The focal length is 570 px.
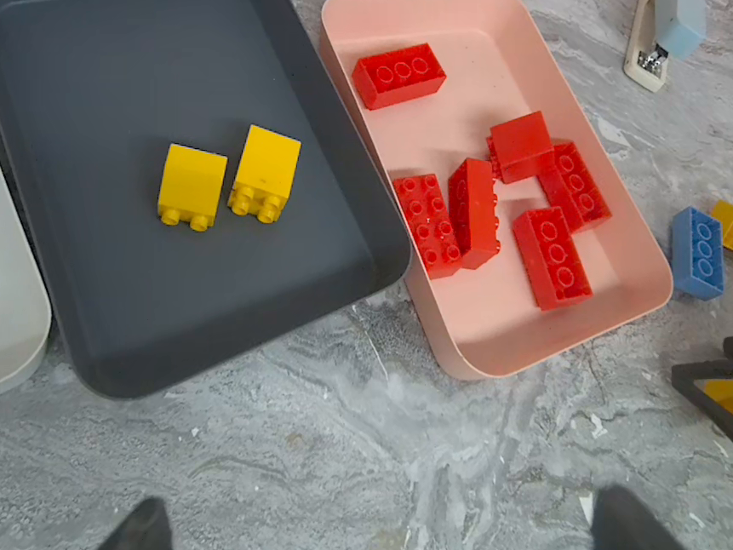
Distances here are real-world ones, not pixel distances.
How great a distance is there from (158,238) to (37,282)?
76mm

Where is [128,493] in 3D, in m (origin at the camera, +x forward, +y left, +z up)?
(0.294, 0.114, -0.096)

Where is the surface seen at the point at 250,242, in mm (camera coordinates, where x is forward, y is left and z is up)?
(352, 70, 20)

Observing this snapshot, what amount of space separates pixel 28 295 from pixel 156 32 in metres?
0.184

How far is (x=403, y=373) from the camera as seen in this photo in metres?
0.357

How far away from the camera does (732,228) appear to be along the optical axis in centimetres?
47.4

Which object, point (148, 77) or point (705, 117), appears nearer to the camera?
point (148, 77)

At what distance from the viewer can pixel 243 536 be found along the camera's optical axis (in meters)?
0.303

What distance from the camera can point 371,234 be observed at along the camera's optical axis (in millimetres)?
369

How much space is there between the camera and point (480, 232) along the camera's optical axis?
36.8 cm

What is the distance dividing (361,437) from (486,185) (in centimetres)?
17.0

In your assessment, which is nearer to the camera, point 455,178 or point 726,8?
point 455,178

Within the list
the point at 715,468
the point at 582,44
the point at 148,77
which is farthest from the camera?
the point at 582,44

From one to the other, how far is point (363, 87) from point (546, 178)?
15.5 centimetres

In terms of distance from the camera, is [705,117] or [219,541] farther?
[705,117]

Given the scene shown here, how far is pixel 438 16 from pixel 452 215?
0.168 m

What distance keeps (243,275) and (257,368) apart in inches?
2.02

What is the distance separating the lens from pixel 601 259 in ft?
1.430

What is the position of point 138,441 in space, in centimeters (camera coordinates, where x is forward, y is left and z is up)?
(30.2, 11.3, -7.5)

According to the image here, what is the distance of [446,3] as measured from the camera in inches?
17.37

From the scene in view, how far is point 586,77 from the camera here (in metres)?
0.509

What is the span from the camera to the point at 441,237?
1.221ft

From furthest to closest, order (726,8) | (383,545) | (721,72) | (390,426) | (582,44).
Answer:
(726,8) > (721,72) > (582,44) > (390,426) > (383,545)
